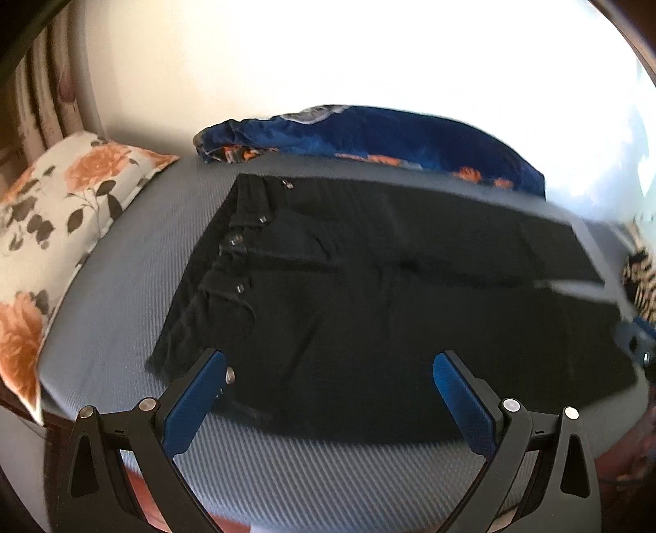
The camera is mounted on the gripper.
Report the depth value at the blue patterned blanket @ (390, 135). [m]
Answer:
0.408 metres
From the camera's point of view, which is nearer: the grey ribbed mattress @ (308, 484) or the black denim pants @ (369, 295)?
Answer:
the grey ribbed mattress
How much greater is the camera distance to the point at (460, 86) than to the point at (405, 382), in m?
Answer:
0.151 metres
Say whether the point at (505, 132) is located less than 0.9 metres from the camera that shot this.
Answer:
yep
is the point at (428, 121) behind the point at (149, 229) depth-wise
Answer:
yep
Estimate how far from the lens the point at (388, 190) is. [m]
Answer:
0.393 metres
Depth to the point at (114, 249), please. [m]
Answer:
0.315 metres
